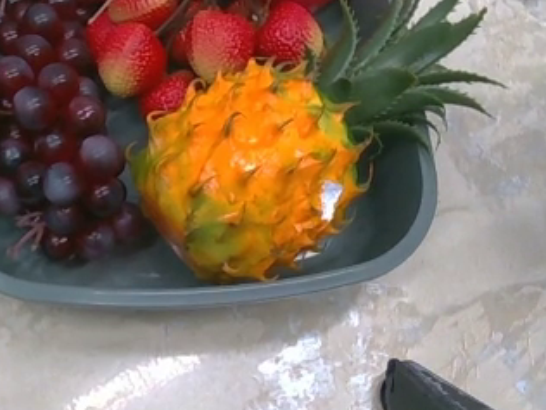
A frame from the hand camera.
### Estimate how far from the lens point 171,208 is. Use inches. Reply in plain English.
Point 171,208 is at a depth of 11.8 inches.

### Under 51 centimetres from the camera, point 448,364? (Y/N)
Y

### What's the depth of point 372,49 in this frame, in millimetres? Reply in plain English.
In this image, the depth of point 372,49 is roughly 351 millimetres.

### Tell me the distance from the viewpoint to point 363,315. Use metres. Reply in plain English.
The range from the camera to point 363,315 is 0.387 metres.

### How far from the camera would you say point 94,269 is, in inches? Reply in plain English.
Point 94,269 sits 14.0 inches from the camera.

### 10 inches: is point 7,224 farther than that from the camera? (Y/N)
Y

